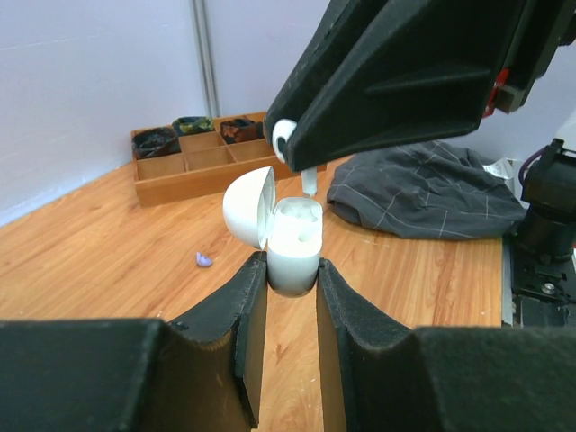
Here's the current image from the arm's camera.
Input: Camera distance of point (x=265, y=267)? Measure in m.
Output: ~0.132 m
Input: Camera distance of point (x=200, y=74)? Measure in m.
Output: ~0.917 m
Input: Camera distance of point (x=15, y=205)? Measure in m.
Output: ~0.590 m
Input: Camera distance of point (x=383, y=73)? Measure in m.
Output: ~0.117 m
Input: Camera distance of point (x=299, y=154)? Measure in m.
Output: ~0.125 m
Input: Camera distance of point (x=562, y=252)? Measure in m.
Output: ~0.441 m
